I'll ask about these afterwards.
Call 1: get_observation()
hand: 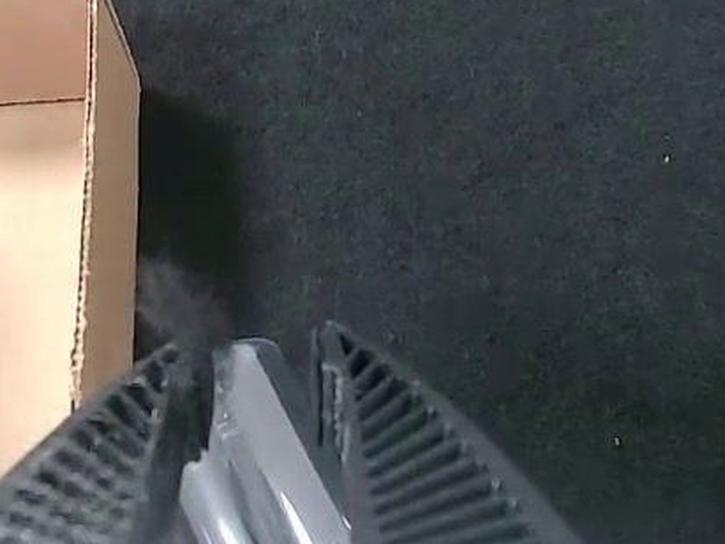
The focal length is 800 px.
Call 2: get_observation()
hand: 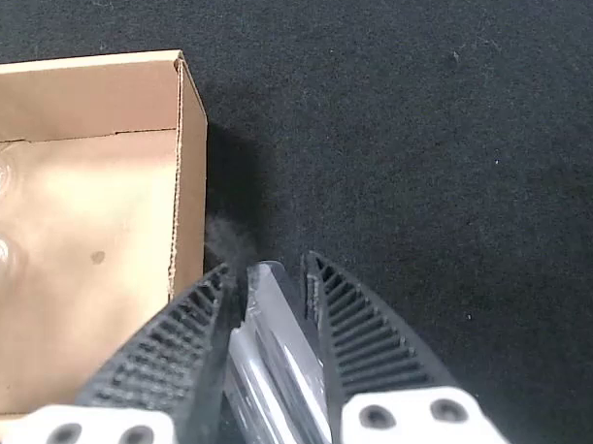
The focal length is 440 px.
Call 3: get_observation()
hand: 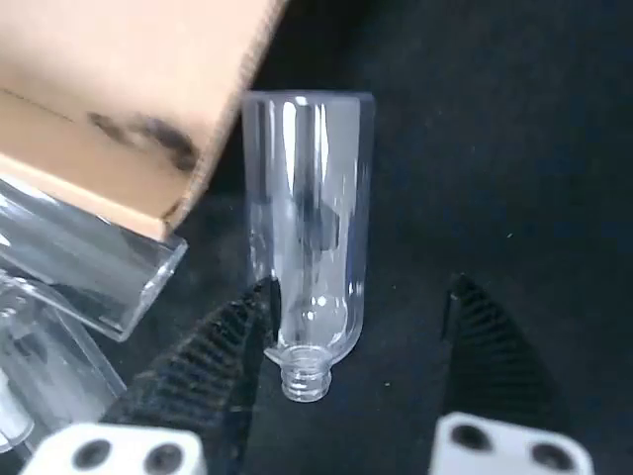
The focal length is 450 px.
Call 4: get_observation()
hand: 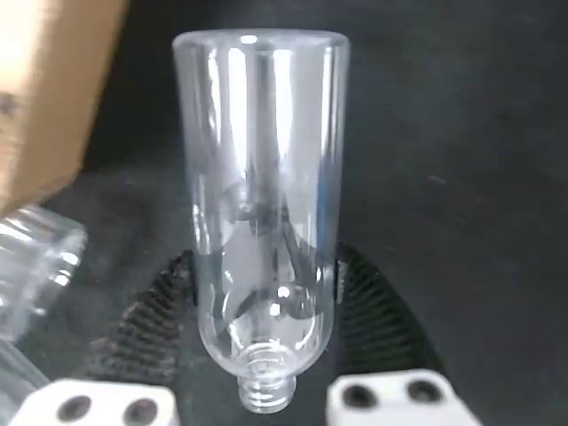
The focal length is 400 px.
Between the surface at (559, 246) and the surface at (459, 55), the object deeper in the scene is the surface at (559, 246).
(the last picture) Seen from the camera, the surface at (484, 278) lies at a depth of 0.16 m.
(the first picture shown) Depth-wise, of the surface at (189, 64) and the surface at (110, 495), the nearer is the surface at (110, 495).
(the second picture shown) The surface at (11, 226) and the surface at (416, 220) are 0.20 m apart.
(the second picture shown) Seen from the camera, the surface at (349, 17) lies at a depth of 0.25 m.
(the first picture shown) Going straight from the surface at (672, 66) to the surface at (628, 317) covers 0.07 m.
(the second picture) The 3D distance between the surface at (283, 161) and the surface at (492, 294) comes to 0.11 m.
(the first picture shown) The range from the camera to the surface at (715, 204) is 0.21 m.
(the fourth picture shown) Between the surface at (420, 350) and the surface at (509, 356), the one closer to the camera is the surface at (420, 350).
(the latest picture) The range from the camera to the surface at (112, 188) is 0.14 m.
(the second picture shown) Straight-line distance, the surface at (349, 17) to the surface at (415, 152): 0.09 m.
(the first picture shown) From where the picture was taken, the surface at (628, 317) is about 0.20 m away.
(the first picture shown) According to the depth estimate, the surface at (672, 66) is 0.23 m from the camera.
